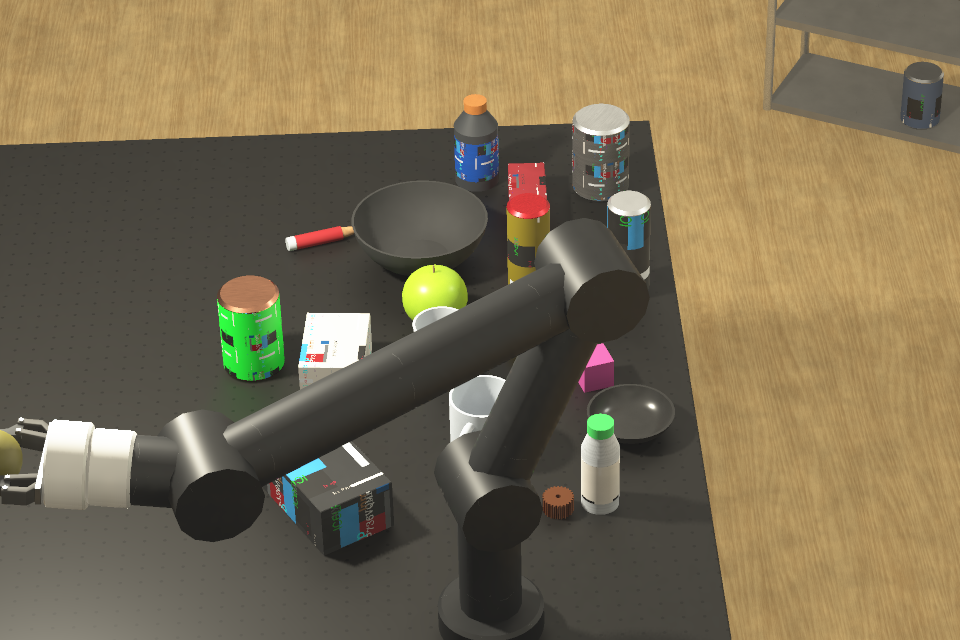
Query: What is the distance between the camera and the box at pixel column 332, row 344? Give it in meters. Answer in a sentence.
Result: Measured from the camera, the box at pixel column 332, row 344 is 3.24 m away.
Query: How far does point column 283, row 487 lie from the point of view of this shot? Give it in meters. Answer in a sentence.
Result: Point column 283, row 487 appears at a camera distance of 3.05 m.
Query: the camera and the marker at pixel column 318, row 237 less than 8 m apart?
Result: Yes
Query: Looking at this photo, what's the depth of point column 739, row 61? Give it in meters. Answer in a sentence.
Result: Looking through the camera, point column 739, row 61 is about 5.38 m away.
